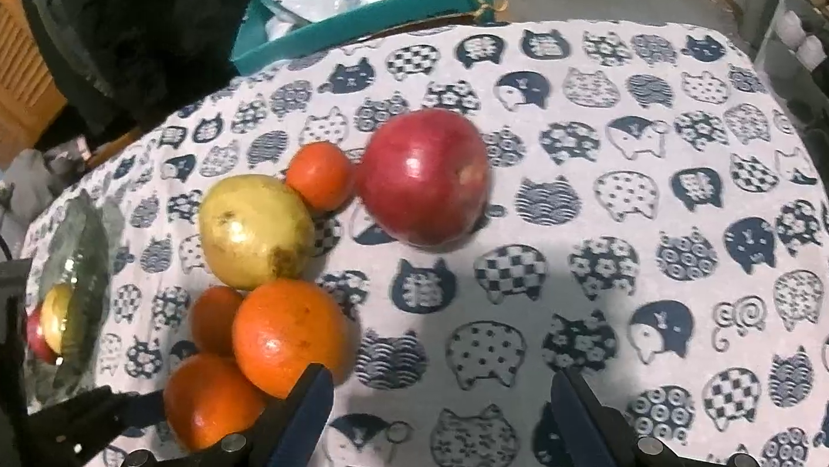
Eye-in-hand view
Imagine someone sliding the small orange located at (287, 324) over to the large red fruit located at (421, 178). Right or left, in the image?
Right
To get to the large red fruit located at (421, 178), must the tangerine located at (209, 401) move right or left in the picture?
Right
If the gripper fingers can only open to 4.5 centimetres, is the large red fruit located at (421, 178) too wide to fit between them?
Yes
left or right: which way must the yellow fruit located at (255, 226) shift to be centred horizontally in the frame?
Right
